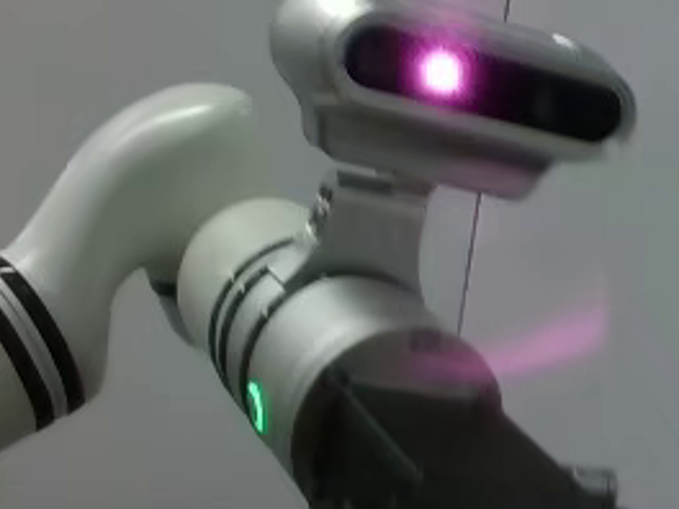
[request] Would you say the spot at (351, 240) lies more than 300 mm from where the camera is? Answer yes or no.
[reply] yes
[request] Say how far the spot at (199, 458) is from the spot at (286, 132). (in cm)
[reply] ~17.3 cm
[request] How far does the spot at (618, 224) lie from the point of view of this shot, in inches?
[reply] ~32.9 in
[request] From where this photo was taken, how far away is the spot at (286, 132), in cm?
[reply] ~81.5 cm
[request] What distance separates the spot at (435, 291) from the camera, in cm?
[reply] ~81.5 cm
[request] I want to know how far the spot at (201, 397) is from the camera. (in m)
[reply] ~0.786 m
